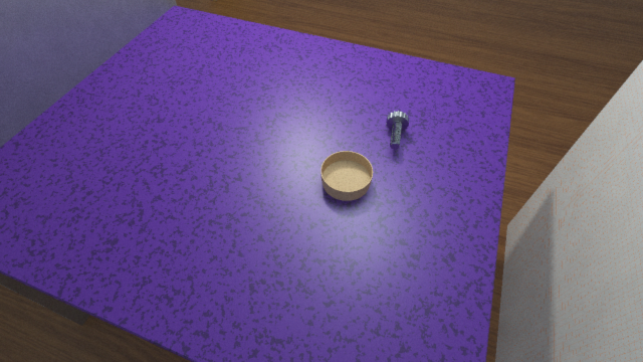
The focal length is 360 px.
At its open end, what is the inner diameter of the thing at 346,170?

4 inches

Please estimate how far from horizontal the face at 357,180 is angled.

0 degrees

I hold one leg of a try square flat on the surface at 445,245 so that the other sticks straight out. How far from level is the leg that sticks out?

90 degrees

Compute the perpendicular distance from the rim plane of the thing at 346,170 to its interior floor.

1 inch

